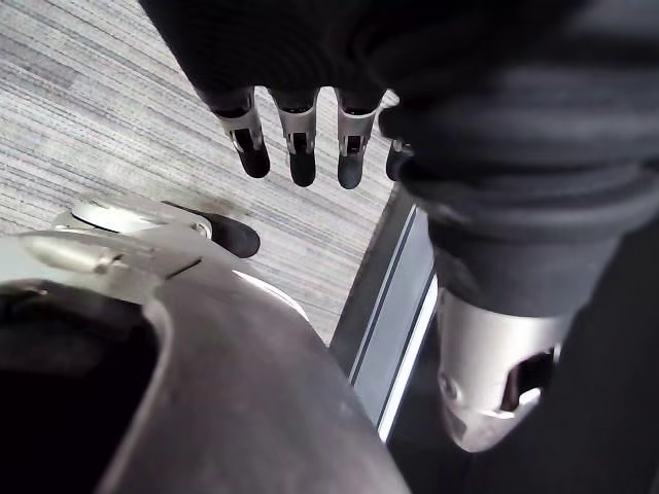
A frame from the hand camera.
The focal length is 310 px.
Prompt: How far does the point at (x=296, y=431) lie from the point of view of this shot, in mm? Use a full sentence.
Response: The range from the camera to the point at (x=296, y=431) is 72 millimetres.

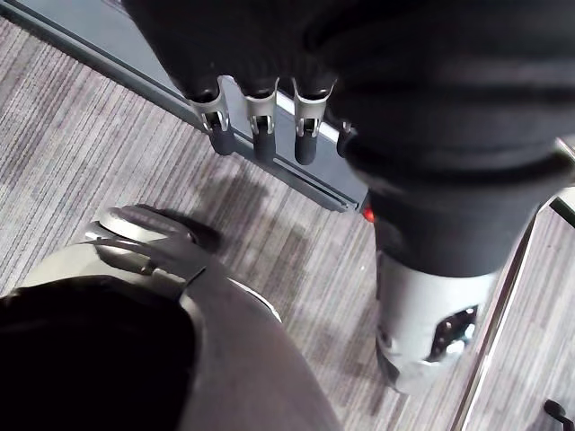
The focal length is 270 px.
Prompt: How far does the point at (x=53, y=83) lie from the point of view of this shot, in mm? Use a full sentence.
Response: The range from the camera to the point at (x=53, y=83) is 491 millimetres.

